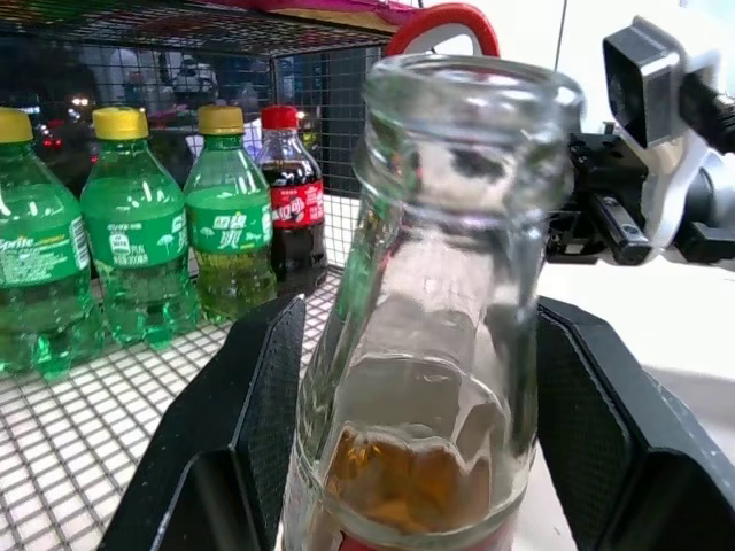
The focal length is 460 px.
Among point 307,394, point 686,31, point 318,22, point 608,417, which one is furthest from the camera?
point 318,22

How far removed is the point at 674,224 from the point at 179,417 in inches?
7.95

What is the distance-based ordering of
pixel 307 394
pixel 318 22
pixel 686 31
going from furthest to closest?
pixel 318 22, pixel 686 31, pixel 307 394

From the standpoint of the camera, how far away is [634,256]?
18.2 cm

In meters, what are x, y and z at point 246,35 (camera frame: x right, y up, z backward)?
(-0.087, 0.169, -0.310)

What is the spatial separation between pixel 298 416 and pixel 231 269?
26.1cm

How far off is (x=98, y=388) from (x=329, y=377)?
25.4 cm

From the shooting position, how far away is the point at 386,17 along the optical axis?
26.5 cm

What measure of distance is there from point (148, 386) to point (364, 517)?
0.791 ft

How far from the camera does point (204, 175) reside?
31.6cm

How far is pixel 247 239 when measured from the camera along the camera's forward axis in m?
0.329

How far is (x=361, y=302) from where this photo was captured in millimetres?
83

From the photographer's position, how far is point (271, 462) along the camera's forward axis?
0.240ft

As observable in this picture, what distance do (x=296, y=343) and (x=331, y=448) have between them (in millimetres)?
22

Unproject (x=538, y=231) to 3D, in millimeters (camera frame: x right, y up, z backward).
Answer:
(29, 8, -78)

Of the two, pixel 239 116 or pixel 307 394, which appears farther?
pixel 239 116

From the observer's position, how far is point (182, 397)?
0.066 metres

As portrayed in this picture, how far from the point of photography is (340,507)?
0.280 ft

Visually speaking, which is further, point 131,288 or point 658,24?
point 131,288

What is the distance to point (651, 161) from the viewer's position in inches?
7.24

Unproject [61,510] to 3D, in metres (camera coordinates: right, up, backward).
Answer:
(-0.135, -0.102, -0.193)

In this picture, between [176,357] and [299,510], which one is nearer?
[299,510]

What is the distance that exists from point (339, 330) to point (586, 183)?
0.158 metres
